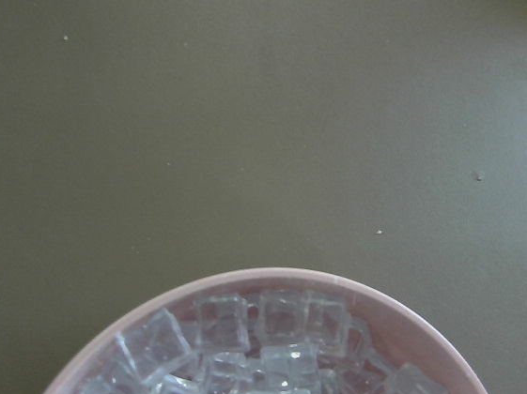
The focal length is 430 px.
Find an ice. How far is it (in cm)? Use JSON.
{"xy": [155, 349], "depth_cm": 18.1}
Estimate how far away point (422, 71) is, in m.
0.296
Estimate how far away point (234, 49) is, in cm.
27.8
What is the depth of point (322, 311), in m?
0.194
